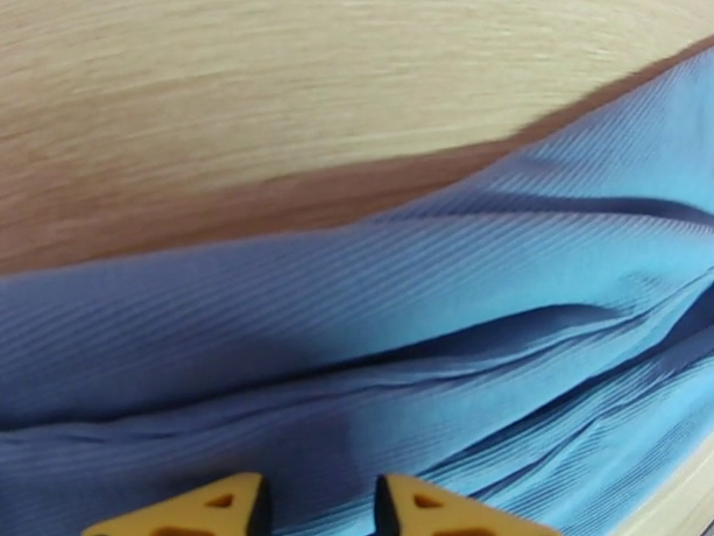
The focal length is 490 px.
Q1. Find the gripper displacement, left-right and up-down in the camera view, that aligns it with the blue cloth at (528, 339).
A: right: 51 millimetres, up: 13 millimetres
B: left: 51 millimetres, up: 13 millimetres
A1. A

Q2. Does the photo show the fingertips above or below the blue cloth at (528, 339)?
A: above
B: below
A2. B

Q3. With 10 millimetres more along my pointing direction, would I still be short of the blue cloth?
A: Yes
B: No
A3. A

